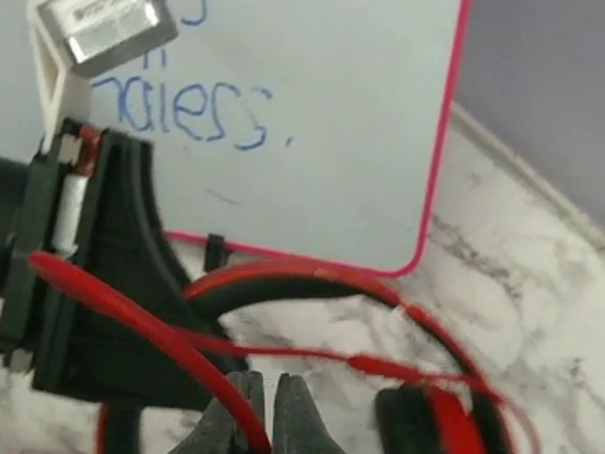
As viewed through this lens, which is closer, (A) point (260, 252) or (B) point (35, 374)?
(B) point (35, 374)

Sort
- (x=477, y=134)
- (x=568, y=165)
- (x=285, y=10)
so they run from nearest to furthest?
1. (x=285, y=10)
2. (x=568, y=165)
3. (x=477, y=134)

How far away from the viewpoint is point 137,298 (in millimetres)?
271

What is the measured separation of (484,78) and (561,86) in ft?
0.27

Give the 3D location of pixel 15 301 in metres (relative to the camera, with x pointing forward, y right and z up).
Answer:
(0.258, -0.105, -0.027)

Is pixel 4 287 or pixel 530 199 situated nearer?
pixel 4 287

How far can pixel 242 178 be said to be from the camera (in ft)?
1.76

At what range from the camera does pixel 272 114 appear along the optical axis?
0.51 meters

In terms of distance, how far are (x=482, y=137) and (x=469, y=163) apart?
0.03 meters

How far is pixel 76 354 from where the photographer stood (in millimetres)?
269

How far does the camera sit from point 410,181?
1.660 ft

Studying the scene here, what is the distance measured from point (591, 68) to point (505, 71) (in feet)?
0.28

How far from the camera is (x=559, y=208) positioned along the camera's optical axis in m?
0.59

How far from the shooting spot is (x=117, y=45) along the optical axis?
25.6 cm

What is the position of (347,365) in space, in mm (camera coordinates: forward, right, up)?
(536, 34, -106)

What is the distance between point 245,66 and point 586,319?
1.037 ft

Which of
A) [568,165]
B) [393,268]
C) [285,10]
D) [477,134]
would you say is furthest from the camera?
[477,134]

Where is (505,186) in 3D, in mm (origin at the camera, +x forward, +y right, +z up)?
(600, 169, 32)

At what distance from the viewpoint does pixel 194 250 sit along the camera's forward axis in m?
0.59

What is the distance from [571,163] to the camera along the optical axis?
1.861 feet

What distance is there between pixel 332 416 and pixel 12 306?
0.31m

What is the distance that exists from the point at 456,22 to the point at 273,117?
0.452 feet

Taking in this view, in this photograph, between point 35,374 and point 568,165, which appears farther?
point 568,165
